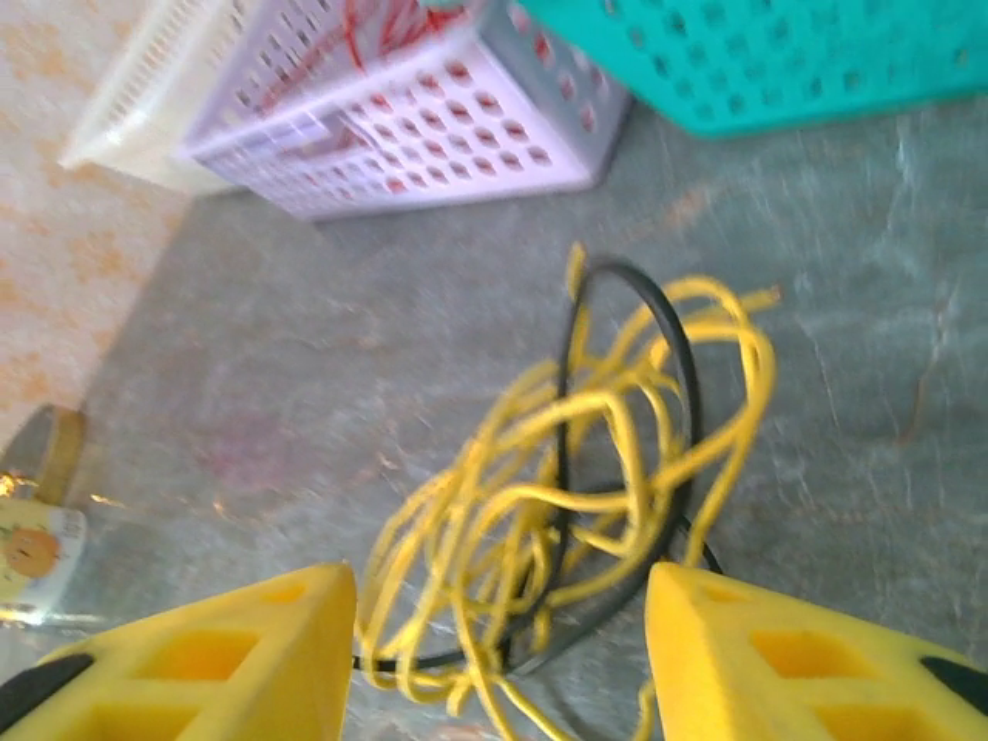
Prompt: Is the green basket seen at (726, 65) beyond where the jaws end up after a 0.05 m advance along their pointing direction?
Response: yep

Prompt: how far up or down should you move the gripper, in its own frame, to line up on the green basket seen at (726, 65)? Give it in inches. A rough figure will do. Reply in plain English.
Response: The up/down offset of the green basket seen at (726, 65) from the tool axis, in the tool frame, is 3 in up.

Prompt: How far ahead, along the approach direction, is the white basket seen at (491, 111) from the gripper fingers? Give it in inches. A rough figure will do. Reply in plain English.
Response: The along-axis distance from the fingertips to the white basket seen at (491, 111) works out to 6 in.

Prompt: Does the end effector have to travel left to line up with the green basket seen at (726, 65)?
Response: nope

